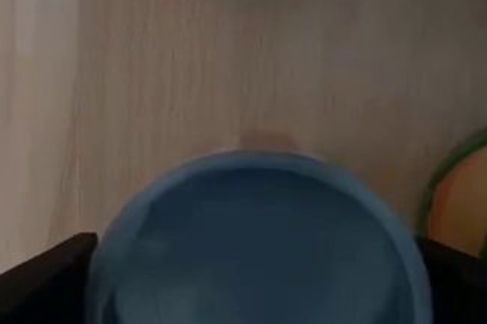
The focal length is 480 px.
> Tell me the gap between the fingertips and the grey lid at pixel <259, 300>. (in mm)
About 12 millimeters straight-line.
